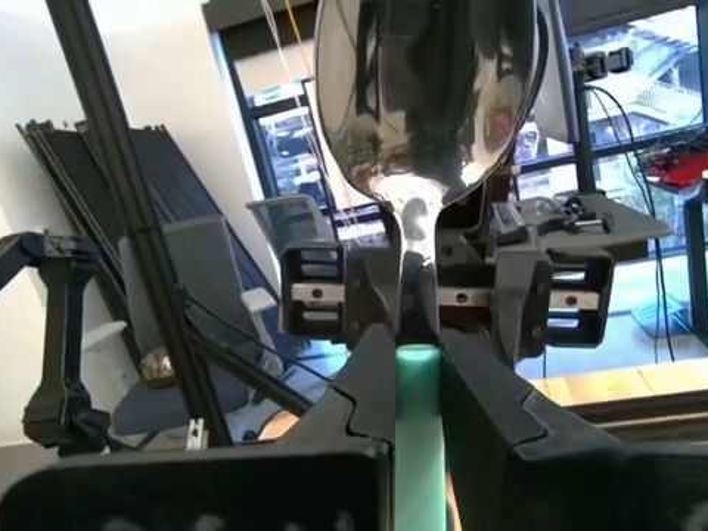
Checking: how far is the surface at 282,421 from my camera right now? Round it. 3 feet
What is the depth value of the surface at 6,162? Round it. 8 feet
Tell which is farther away: the surface at 2,477 or the surface at 254,74. the surface at 254,74
Judge whether the surface at 285,142 lies more than 23 feet away from the camera. Return a boolean. false
How far into the scene is the surface at 158,136, counting from the camera? Round it. 11 feet
Would you say the surface at 658,49 sits under 20 feet away from the camera? Return a boolean. true
